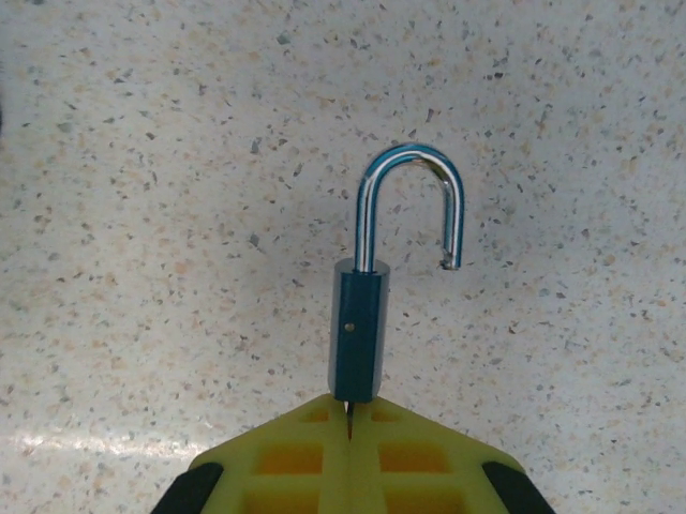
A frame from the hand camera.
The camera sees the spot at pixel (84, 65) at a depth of 14 centimeters.
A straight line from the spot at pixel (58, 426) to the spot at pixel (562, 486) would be 19 centimeters long.
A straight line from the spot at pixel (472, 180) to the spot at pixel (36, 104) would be 15 centimeters long.
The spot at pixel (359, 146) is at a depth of 14 centimeters.
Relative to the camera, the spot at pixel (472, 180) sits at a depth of 15 centimeters.
